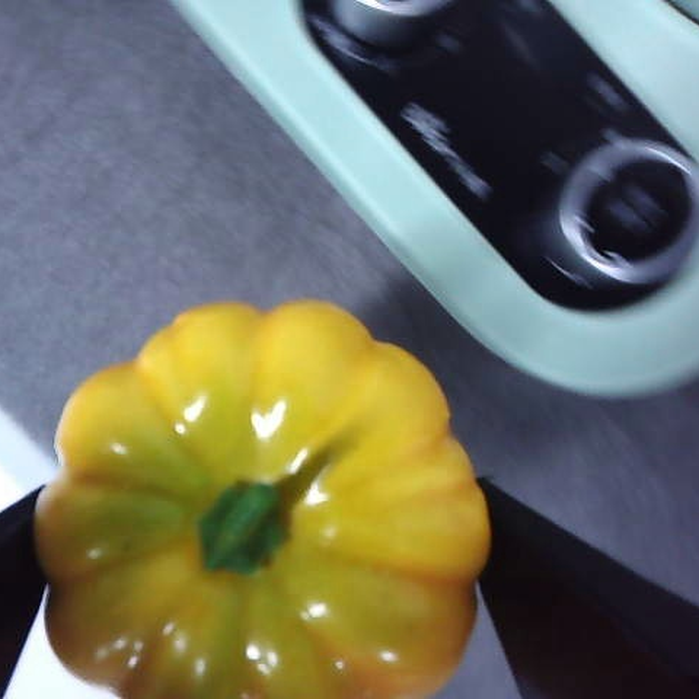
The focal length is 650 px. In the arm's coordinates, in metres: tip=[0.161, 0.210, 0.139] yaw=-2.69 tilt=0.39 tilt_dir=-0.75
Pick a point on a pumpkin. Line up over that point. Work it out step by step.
Pumpkin: at (265, 495)
Going straight down, the gripper lands at: (265, 504)
Error right in the image ≈ 0.003 m
Error up in the image ≈ 0.009 m
Image right, in the arm's axes = (cos(yaw), sin(yaw)) = (cos(-2.69), sin(-2.69)) = (-0.900, -0.436)
Image up, in the arm's axes = (-sin(yaw), cos(yaw)) = (0.436, -0.900)
Move = error right * image right + error up * image up = 0.003 * (-0.900, -0.436) + 0.009 * (0.436, -0.900) = (0.001, -0.009) m
New position = tip + move = (0.161, 0.210) + (0.001, -0.009) = (0.162, 0.201) m
Distance to move = sqrt(0.001^2 + (-0.009)^2) = 0.009 m
Lined up already (within 0.02 m)? 0.009 < 0.02, so yes
